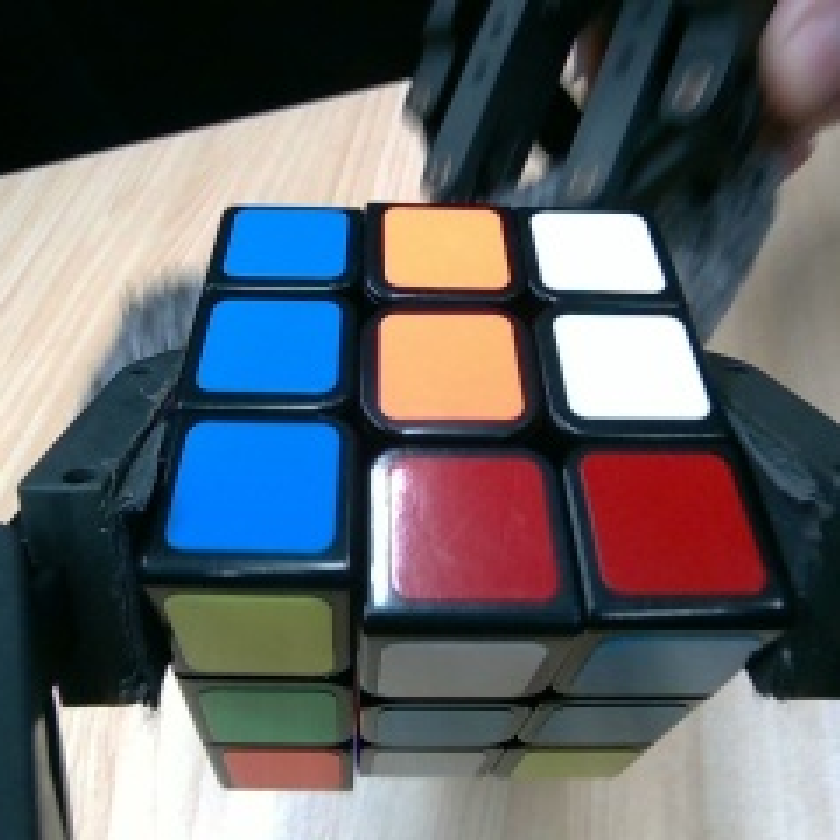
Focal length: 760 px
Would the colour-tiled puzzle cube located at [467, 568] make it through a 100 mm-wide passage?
yes
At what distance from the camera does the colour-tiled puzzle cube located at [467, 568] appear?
I'd say 7.6 cm.
